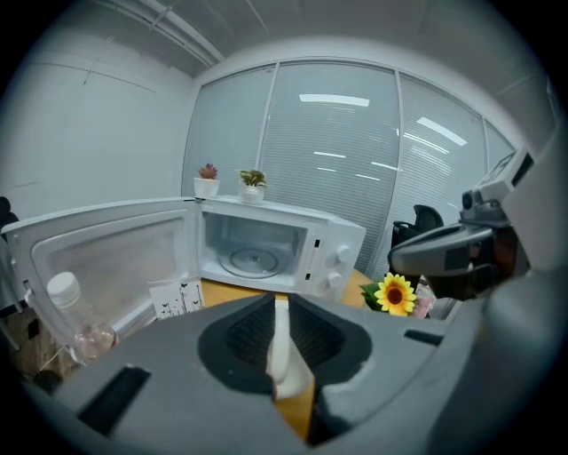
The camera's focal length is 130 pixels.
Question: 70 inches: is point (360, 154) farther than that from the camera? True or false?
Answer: false

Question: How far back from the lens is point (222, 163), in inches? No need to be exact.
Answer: Roughly 47 inches.

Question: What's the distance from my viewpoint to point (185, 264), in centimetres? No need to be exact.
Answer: I'd estimate 29 centimetres.

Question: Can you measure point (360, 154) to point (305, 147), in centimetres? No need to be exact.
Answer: approx 42 centimetres

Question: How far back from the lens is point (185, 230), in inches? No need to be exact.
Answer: About 11 inches.

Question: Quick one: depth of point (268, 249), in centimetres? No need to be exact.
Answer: Around 58 centimetres.

